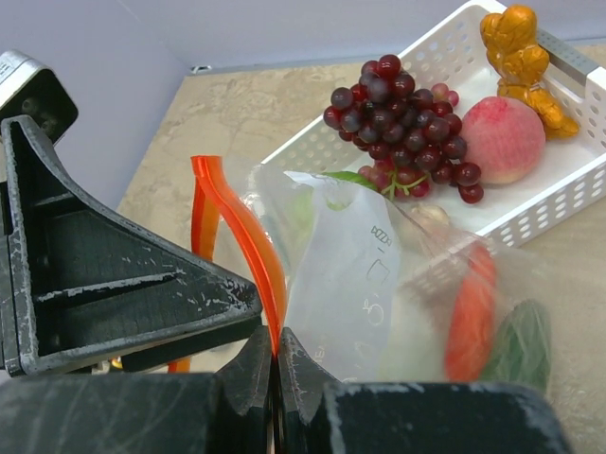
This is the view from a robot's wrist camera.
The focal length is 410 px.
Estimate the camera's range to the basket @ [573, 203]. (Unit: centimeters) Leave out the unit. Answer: 33.6
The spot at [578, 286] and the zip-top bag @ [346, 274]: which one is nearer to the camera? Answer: zip-top bag @ [346, 274]
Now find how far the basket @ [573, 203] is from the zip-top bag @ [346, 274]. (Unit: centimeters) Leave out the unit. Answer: 26.5
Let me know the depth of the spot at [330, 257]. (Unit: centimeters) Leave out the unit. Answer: 16.0
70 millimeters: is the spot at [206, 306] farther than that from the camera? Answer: Yes.
